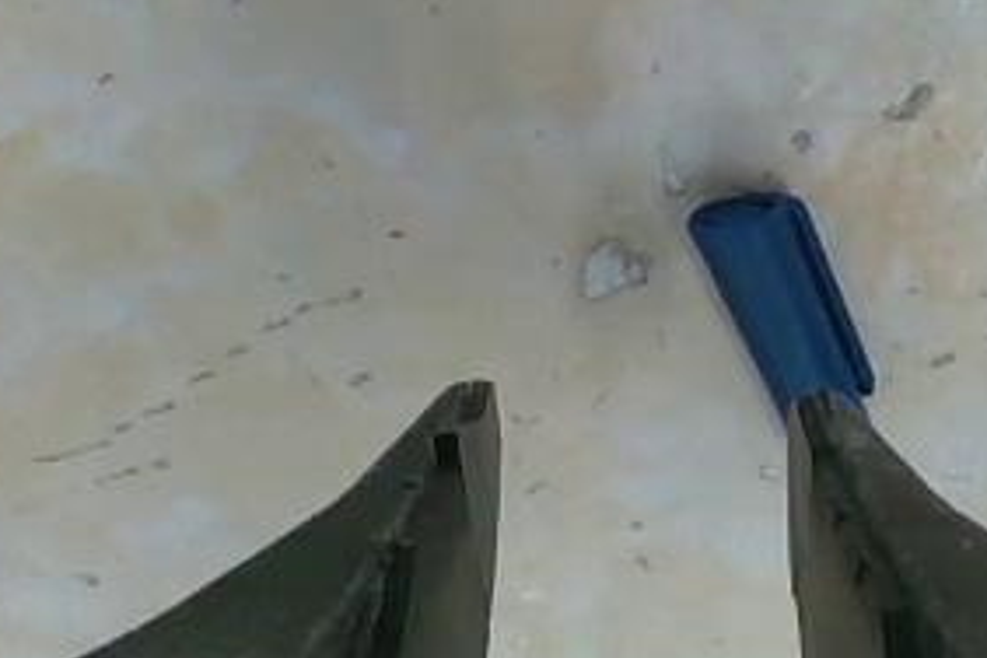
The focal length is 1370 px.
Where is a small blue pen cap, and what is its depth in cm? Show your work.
Location: (782, 299)
Edge pixels: (735, 327), (835, 277)
Apparent span = sqrt((835 - 735)^2 + (327 - 277)^2) = 112 px
Actual span: about 1.4 cm
Depth = focal length * actual span / apparent span = 1370 * 1.4 / 112 = 17.1 cm
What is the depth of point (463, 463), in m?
0.12
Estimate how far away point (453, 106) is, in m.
0.17
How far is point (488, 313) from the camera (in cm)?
17.7
